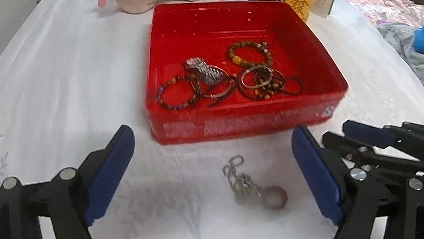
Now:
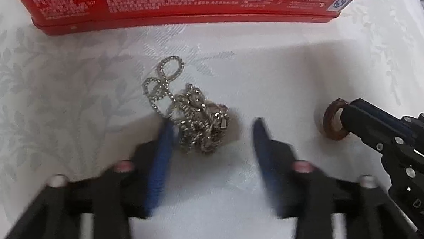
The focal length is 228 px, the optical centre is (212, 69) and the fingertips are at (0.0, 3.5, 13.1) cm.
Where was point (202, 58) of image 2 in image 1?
[254, 154]
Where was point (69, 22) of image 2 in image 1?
[179, 138]
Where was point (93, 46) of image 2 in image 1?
[192, 151]
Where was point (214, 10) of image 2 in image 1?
[257, 128]
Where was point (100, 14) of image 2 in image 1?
[198, 135]
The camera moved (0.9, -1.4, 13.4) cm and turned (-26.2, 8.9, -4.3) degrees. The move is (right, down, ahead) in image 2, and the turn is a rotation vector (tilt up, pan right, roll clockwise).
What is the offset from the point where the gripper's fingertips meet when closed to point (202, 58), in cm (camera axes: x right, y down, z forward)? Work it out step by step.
In image 1: (254, 154)
Lens distortion: too large to triangulate
Estimated depth ≈ 14.6 cm
Right of the camera = (x - centre x) × depth / focal length = (202 - 212) × 14.6 / 228 = -0.6 cm
Down from the camera = (y - centre y) × depth / focal length = (58 - 69) × 14.6 / 228 = -0.7 cm
From the fingertips = (right, down, depth) - fingertips = (-0.6, -0.7, 14.6) - (0.0, 3.5, 13.1) = (-0.6, -4.2, 1.5) cm
Would the fingertips close on that exact spot? no
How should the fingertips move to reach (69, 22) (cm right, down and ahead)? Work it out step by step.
In image 1: (179, 138)
Lens distortion: too large to triangulate
Estimated depth ≈ 12.0 cm
Right of the camera ≈ -9.0 cm
Down from the camera ≈ -3.0 cm
From the fingertips = (right, down, depth) - fingertips = (-9.0, -3.0, 12.0) - (0.0, 3.5, 13.1) = (-9.0, -6.5, -1.1) cm
Would the fingertips close on that exact spot? no
